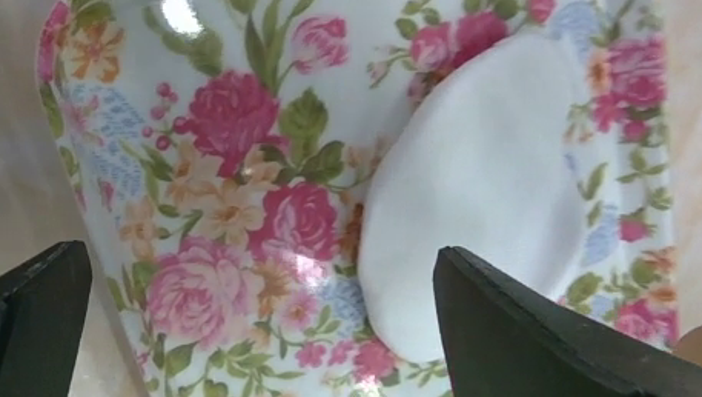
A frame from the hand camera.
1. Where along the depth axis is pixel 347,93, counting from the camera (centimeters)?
19.7 centimeters
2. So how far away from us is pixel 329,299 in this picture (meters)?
0.207 meters
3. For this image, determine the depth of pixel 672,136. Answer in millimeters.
305 millimeters
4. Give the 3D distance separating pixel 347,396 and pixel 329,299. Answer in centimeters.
3.6 centimeters
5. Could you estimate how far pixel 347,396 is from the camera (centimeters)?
21.9 centimeters
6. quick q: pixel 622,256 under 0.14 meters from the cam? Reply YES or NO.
NO
